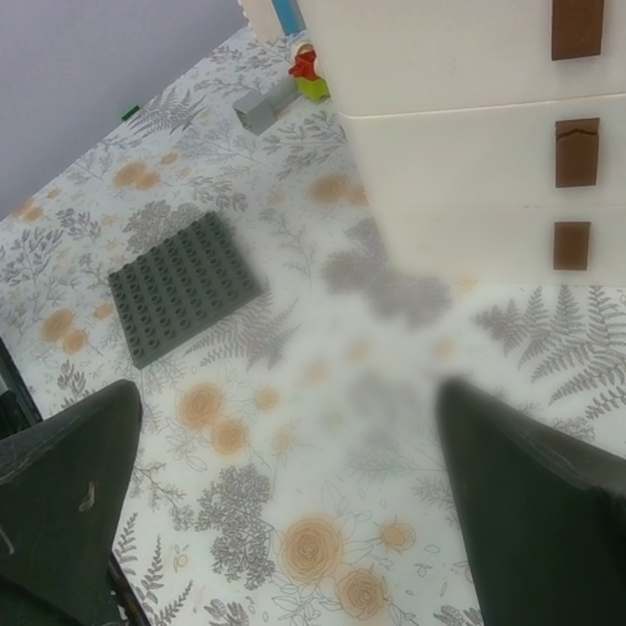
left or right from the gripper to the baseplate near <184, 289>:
left
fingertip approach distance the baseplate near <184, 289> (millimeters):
272
